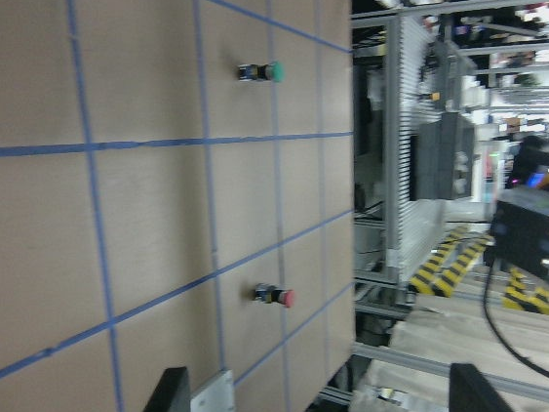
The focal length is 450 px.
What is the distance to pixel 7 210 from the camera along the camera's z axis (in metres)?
0.498

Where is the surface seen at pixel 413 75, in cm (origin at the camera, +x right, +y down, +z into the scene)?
(59.1, -55.2, 192.1)

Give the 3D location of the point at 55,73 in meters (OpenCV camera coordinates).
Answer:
(-0.257, -0.155, 0.537)

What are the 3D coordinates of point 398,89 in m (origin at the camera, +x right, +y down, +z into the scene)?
(0.489, -0.460, 1.789)

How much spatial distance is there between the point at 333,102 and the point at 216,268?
0.632 metres

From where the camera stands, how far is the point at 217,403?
2.785ft

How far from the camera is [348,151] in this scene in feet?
4.522

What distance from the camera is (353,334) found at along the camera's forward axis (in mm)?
1529

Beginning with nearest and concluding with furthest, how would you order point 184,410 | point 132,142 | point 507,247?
point 184,410 < point 507,247 < point 132,142

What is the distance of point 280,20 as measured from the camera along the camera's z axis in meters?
0.971

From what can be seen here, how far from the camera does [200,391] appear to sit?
2.640 feet

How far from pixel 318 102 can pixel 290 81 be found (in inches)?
6.20

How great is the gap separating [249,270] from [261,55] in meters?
0.440

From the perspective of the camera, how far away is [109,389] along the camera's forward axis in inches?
25.11

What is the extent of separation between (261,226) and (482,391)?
84.6 cm

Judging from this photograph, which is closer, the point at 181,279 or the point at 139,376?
the point at 139,376

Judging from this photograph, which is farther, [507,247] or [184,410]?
[507,247]

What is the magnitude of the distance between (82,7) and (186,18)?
0.198 metres

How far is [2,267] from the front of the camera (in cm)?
49.7

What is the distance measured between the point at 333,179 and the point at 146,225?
720 millimetres

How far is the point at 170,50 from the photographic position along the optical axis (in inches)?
27.48

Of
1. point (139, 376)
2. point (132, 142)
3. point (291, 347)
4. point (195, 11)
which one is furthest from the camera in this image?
point (291, 347)

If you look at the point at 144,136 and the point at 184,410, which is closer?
the point at 184,410
